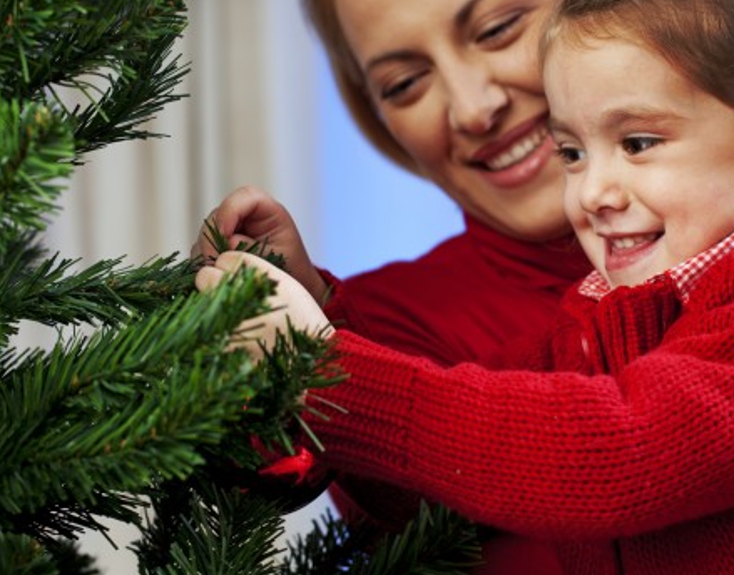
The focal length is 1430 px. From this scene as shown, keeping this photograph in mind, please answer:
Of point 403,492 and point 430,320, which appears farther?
point 430,320

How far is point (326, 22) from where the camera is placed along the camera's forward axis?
4.73 feet

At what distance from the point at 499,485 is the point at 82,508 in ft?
0.69

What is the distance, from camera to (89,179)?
3.88m

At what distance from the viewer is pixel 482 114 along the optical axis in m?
1.25

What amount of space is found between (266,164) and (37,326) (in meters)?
0.78

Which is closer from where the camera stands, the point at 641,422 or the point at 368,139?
the point at 641,422

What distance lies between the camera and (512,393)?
2.50ft

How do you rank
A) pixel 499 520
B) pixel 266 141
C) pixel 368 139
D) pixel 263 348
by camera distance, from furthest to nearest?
pixel 266 141 → pixel 368 139 → pixel 499 520 → pixel 263 348

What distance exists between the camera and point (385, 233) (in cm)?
393

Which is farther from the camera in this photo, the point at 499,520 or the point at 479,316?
the point at 479,316

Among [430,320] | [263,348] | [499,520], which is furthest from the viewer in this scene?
[430,320]

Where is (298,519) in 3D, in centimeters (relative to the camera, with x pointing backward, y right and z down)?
(-349, -16, 56)

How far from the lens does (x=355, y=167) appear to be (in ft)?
13.0

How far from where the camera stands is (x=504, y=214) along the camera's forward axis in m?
1.31

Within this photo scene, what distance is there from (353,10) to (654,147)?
0.49 meters

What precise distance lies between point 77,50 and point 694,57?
433 millimetres

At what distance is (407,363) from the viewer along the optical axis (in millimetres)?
776

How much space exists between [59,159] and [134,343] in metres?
0.09

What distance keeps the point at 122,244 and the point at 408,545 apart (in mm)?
3197

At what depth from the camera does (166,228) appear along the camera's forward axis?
391cm

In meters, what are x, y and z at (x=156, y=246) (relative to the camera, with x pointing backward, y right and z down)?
(-3.95, -0.58, -0.11)

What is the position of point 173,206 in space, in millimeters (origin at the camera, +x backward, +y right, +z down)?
(-3887, -523, -220)
